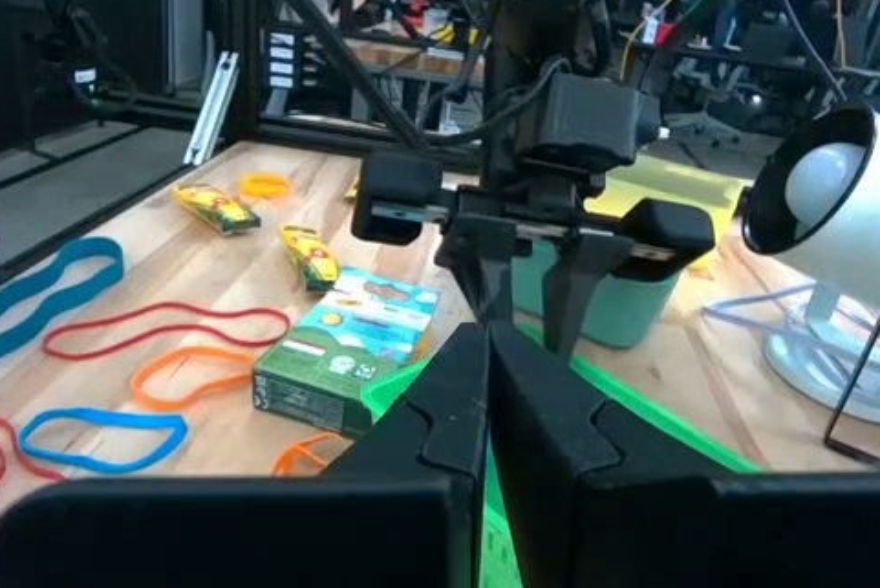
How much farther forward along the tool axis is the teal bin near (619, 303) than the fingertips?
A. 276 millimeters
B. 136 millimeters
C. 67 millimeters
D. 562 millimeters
A
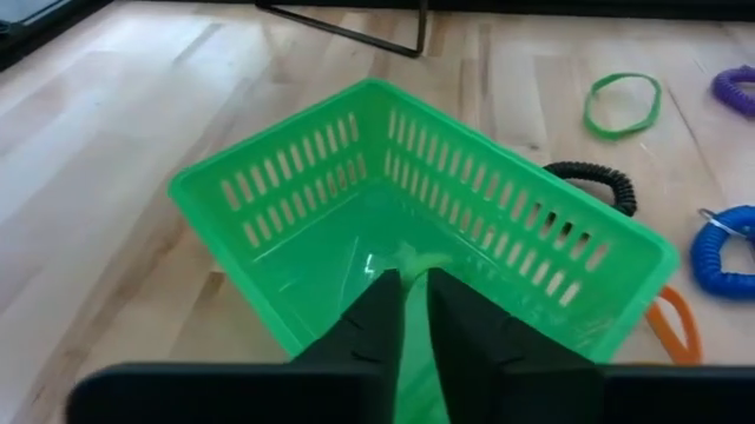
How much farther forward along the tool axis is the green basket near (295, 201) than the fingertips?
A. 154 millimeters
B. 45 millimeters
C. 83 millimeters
C
